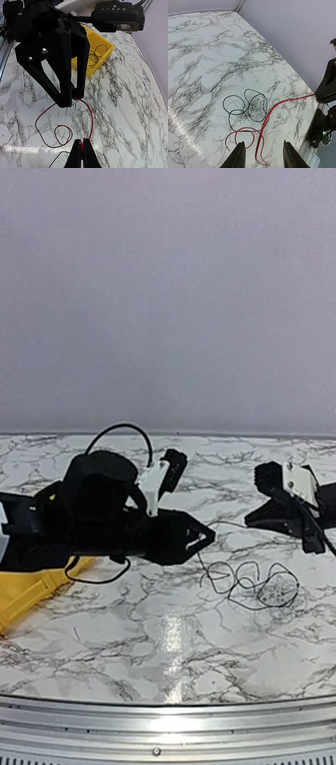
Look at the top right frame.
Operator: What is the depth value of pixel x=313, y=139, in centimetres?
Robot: 36.4 cm.
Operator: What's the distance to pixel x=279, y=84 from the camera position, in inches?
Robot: 17.5 in.
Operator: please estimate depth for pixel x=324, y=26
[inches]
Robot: 16.8 in.
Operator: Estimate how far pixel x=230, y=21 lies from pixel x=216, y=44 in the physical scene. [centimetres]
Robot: 20.8 cm.
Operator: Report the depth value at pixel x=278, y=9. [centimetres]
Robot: 52.7 cm.
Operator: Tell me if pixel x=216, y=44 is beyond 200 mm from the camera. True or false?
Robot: True.
